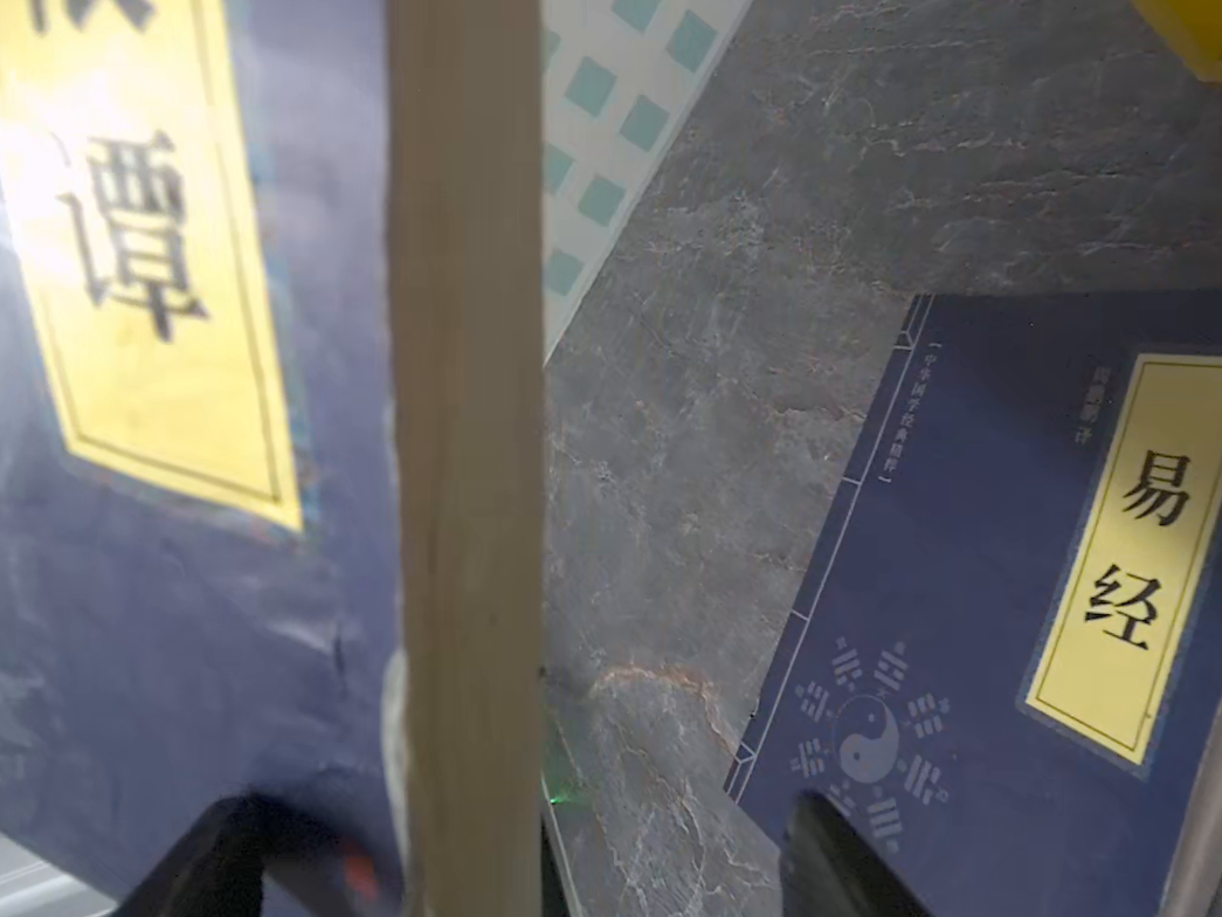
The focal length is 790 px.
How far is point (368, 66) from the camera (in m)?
0.052
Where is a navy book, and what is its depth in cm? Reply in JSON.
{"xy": [996, 678], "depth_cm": 22.3}
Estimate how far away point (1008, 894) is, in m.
0.202
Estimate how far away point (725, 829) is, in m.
0.293
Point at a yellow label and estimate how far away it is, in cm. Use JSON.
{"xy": [1152, 517], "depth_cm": 19.7}
